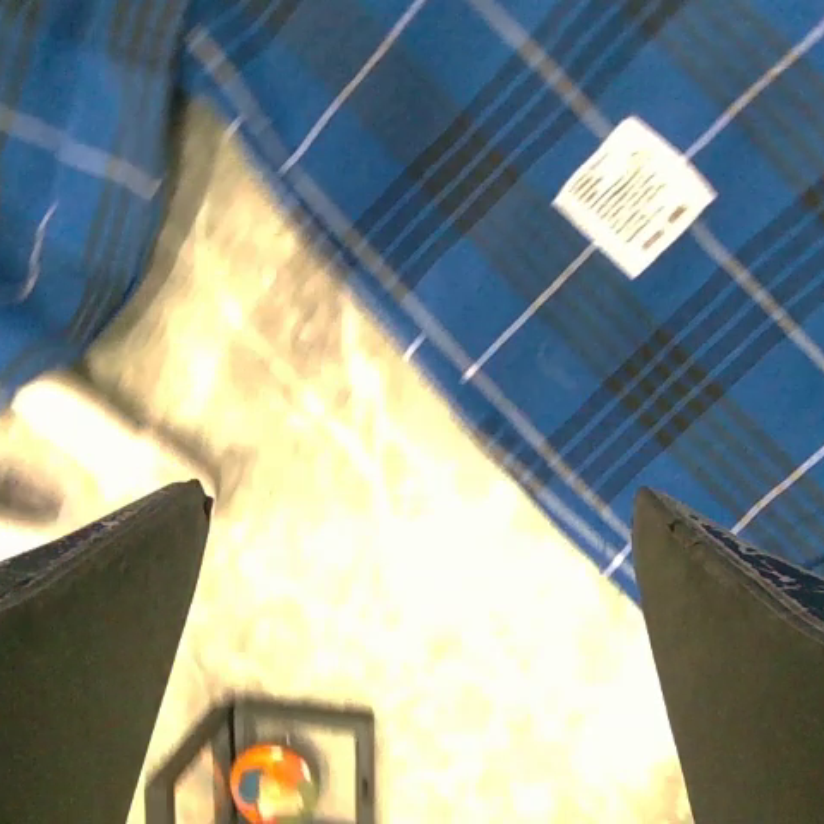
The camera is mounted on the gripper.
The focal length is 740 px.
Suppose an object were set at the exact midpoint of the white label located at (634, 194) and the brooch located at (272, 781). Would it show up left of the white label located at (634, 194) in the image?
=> Yes.
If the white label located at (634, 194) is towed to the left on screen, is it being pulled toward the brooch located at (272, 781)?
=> Yes.
